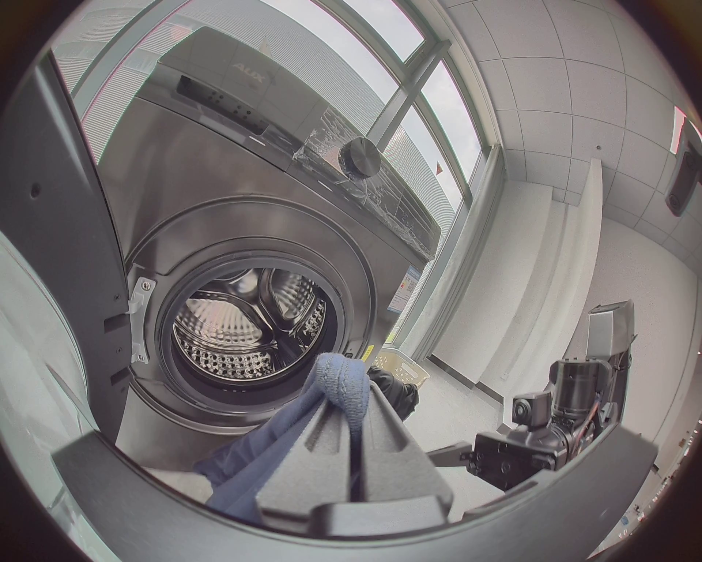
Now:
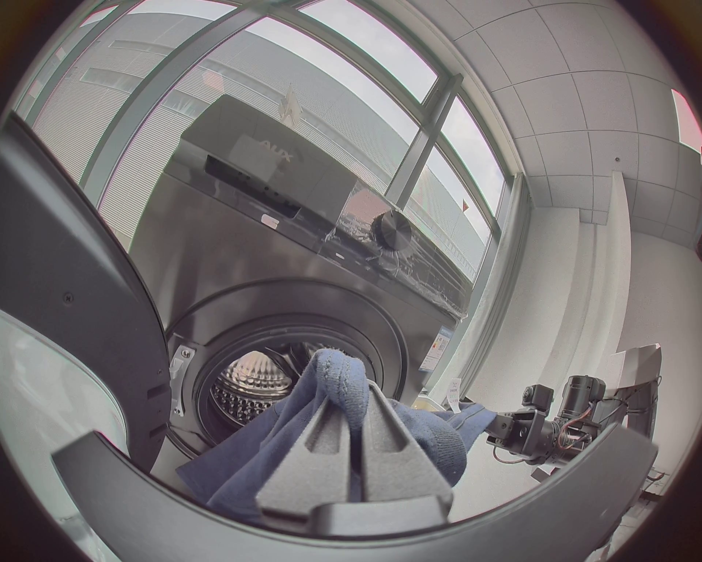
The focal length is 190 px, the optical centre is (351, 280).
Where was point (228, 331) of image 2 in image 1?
[190, 256]
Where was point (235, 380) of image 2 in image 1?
[204, 334]
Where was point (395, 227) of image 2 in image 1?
[364, 153]
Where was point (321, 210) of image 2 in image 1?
[290, 128]
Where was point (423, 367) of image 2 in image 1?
[392, 307]
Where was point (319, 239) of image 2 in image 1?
[287, 156]
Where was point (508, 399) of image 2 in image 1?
[472, 359]
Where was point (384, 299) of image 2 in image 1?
[353, 227]
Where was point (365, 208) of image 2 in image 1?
[335, 132]
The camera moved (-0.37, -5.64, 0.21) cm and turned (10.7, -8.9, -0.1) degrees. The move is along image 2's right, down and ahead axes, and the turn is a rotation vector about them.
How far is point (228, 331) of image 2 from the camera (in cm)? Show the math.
In image 1: (190, 256)
Lens distortion: too large to triangulate
Depth by eye ≈ 21.1 cm
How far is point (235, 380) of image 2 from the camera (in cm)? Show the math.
In image 1: (204, 334)
Lens distortion: too large to triangulate
Depth by eye ≈ 46.9 cm
